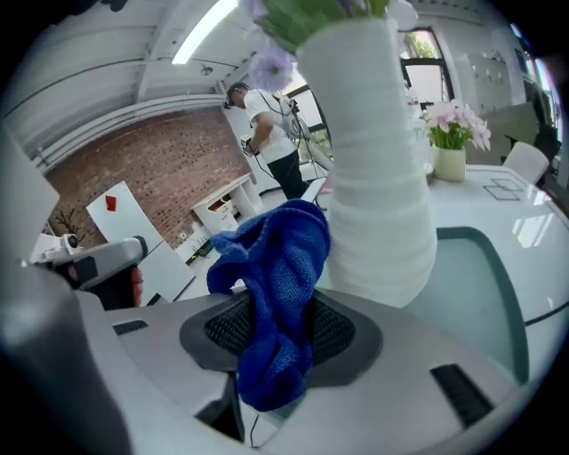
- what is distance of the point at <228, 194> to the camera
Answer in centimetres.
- I'd estimate 249.2 cm.
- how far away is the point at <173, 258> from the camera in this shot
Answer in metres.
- The depth is 1.407 m.
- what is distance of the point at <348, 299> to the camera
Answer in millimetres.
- 70 mm.
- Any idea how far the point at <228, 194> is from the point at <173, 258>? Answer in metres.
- ~1.528 m
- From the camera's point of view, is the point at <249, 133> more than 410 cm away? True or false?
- false
